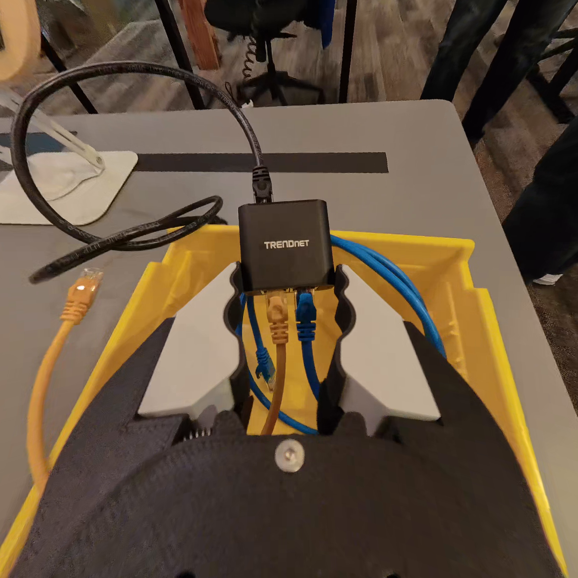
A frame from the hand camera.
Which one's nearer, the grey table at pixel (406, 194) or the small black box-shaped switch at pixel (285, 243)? The small black box-shaped switch, it seems.
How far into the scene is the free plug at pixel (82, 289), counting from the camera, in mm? I'd say 149 millimetres.
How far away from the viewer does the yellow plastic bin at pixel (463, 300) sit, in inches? It's about 5.8 inches away.
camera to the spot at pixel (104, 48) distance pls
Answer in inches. 105.9 inches or so.
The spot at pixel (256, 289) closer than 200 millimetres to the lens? yes
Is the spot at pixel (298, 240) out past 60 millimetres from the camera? yes
